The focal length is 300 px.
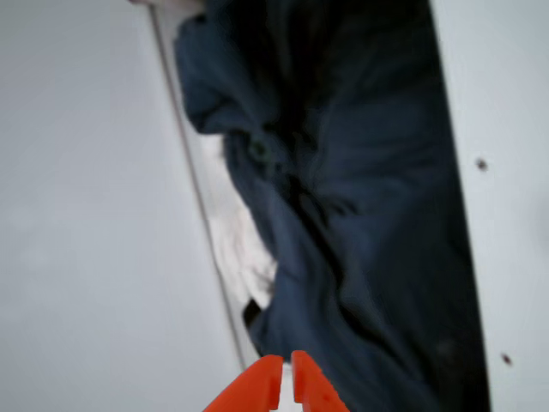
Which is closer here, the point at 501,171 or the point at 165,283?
the point at 501,171

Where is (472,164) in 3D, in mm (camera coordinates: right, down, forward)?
(165, -38, 248)

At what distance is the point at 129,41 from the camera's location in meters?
1.000

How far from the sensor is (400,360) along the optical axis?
1.553 ft

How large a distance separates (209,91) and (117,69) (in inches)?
23.48

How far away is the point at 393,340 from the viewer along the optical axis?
46.5 cm

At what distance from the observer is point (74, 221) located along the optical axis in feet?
3.784

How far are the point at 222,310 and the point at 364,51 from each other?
4.461ft

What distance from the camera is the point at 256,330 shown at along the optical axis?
993mm

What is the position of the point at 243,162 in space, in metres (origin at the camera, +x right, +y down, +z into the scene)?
(-0.097, -0.156, 0.976)

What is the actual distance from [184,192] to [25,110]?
0.594m

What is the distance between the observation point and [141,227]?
4.046 ft

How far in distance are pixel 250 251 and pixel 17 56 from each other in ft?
3.457

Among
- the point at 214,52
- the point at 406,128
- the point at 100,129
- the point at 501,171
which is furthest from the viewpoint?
the point at 100,129

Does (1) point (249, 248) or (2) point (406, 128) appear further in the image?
(1) point (249, 248)

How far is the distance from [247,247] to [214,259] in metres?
0.203

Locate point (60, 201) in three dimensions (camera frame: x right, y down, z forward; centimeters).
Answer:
(-79.6, -3.4, 112.0)

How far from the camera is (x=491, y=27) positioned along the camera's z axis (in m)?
0.197

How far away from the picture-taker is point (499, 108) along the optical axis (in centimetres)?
21.3

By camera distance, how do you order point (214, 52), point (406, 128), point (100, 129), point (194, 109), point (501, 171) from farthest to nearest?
point (100, 129) → point (194, 109) → point (214, 52) → point (406, 128) → point (501, 171)

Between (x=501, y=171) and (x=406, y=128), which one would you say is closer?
(x=501, y=171)

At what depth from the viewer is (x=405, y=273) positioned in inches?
15.43

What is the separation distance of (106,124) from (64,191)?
0.301 meters
